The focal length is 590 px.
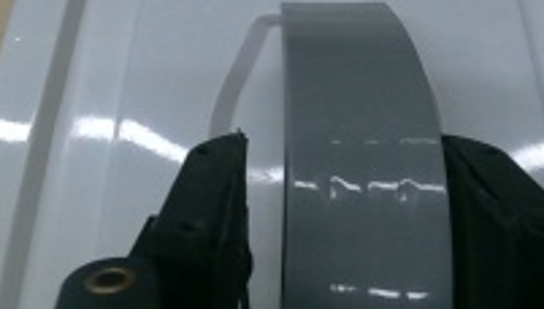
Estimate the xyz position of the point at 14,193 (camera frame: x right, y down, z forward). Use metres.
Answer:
(-0.059, 0.009, 0.138)

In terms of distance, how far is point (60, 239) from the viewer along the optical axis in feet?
0.45

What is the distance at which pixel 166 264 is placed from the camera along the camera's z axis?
73 millimetres

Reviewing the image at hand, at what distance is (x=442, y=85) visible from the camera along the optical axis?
139 mm

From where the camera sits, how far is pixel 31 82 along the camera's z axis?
15.1 cm

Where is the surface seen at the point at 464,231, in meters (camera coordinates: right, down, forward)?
(0.027, 0.011, 0.083)

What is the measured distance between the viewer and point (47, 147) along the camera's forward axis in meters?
0.15

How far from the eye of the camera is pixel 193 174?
3.52 inches

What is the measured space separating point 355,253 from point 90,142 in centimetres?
9.2

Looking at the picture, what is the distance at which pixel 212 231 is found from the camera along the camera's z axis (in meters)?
0.08

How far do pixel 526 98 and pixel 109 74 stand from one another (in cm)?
10.3

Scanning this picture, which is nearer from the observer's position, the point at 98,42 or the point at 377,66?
the point at 377,66

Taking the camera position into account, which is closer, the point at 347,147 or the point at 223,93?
the point at 347,147

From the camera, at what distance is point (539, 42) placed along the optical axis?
14.0cm

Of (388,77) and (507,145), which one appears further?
(507,145)

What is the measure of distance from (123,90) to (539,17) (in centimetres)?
10.6

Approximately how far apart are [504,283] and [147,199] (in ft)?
0.28

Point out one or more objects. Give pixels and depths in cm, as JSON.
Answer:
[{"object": "white lid", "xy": [55, 155], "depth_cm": 14.5}]
